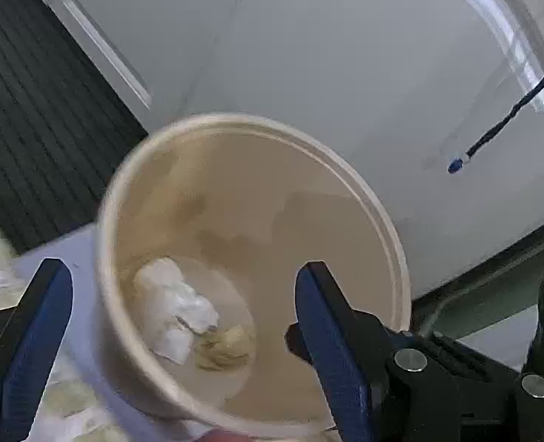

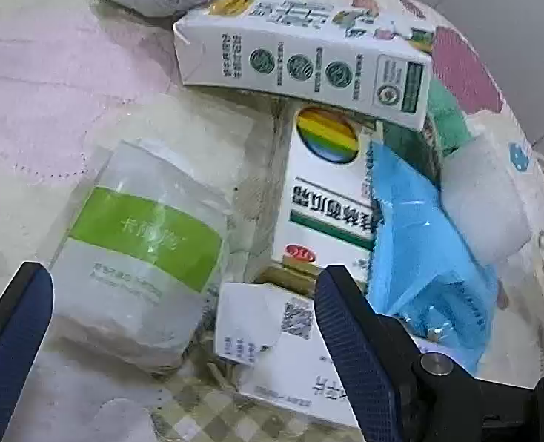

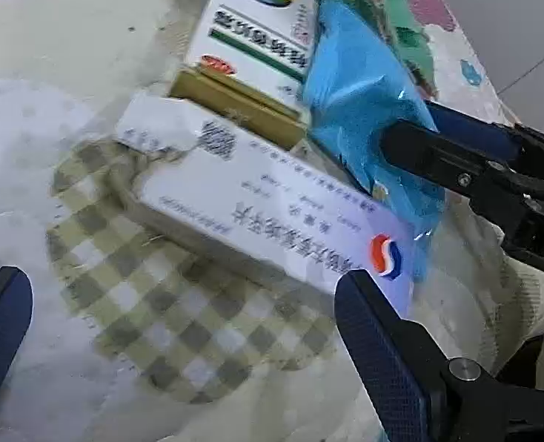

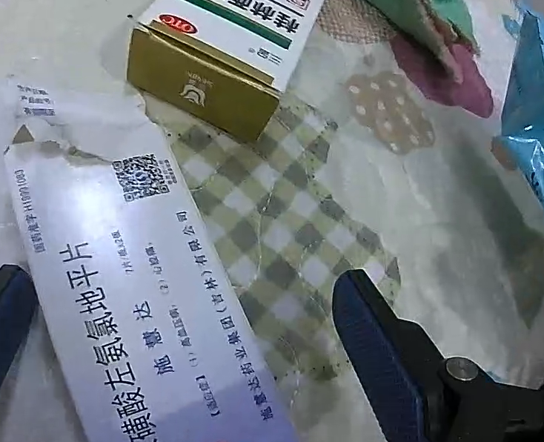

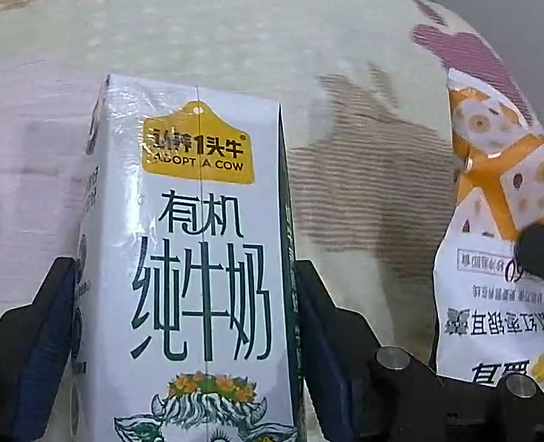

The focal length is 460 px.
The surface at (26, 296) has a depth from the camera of 13 centimetres.
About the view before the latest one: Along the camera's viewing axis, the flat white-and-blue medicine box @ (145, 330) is 10 centimetres out.
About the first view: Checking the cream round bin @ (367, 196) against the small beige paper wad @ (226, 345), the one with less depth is the cream round bin.
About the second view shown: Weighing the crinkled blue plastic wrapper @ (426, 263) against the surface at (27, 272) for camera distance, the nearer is the surface at (27, 272).
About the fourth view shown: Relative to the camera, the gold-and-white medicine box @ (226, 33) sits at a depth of 13 centimetres.
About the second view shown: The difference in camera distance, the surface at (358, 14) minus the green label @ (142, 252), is 5 centimetres.
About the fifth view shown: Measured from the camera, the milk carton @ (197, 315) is 9 centimetres away.
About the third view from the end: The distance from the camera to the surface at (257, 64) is 16 centimetres.
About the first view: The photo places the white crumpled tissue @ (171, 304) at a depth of 52 centimetres.
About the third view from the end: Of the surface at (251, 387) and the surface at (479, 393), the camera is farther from the surface at (251, 387).
